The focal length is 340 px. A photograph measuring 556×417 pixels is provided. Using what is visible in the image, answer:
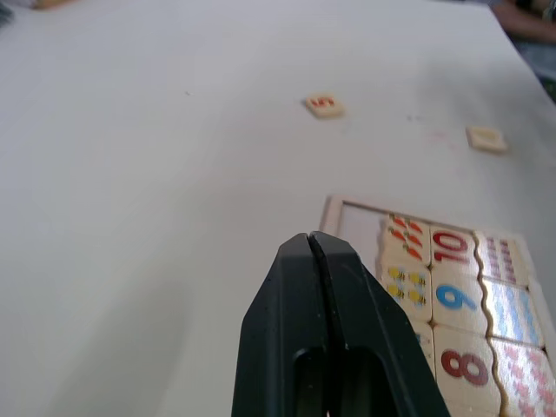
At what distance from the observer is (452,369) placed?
15.9cm

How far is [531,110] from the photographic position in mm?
364

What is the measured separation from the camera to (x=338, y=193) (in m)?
0.25

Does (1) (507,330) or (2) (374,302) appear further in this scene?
(1) (507,330)

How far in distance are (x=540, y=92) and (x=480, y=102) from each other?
0.305ft

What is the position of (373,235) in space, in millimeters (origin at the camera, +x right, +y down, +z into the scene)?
(61, 18, 219)

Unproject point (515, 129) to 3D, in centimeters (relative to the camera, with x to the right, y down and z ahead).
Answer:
(23.4, -7.8, 33.4)

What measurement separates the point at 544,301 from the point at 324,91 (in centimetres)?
26.0

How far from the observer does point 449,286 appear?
0.19 metres

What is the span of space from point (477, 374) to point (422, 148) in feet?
0.63

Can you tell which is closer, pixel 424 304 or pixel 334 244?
pixel 334 244

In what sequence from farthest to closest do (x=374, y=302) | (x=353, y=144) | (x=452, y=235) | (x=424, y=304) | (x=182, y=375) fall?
1. (x=353, y=144)
2. (x=452, y=235)
3. (x=424, y=304)
4. (x=182, y=375)
5. (x=374, y=302)

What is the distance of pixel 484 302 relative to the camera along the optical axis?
0.19 meters

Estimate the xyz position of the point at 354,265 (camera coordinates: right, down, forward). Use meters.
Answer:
(0.017, 0.013, 0.076)

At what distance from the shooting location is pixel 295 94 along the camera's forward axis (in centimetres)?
34.6

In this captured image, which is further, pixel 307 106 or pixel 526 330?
pixel 307 106

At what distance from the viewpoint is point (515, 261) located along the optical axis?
21.0cm

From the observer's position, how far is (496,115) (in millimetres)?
350

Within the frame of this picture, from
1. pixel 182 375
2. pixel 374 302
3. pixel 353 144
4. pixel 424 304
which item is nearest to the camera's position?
pixel 374 302

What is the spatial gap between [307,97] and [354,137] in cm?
7.5

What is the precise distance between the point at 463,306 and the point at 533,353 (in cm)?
3.6

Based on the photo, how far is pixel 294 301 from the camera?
0.216ft

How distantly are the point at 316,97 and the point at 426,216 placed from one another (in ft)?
0.56
